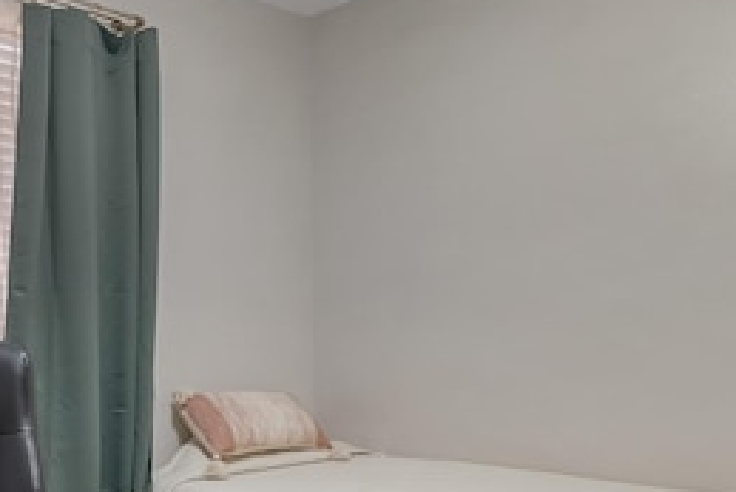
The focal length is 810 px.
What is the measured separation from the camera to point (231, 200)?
3.26m

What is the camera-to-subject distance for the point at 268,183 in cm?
343

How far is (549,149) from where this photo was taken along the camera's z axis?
2.94 m

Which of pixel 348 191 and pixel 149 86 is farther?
pixel 348 191

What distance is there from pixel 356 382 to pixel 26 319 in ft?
4.71

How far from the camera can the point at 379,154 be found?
11.2ft

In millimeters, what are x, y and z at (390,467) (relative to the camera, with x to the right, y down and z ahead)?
(72, 793, 2835)

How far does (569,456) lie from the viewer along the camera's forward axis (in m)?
2.78

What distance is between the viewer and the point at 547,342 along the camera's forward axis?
287 cm

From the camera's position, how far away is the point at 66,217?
258 cm

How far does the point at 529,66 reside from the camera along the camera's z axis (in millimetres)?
3013

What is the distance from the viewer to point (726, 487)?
2476 millimetres

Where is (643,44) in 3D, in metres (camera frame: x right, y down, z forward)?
(0.84, -0.61, 2.77)

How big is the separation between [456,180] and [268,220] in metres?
0.80

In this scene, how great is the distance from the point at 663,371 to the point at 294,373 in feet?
4.87

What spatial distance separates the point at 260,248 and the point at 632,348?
1.49 meters

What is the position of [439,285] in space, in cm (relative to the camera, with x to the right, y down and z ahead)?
(26, 17, 316)

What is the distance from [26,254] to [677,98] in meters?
2.07

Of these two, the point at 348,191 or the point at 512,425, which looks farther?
the point at 348,191

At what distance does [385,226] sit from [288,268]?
459 mm
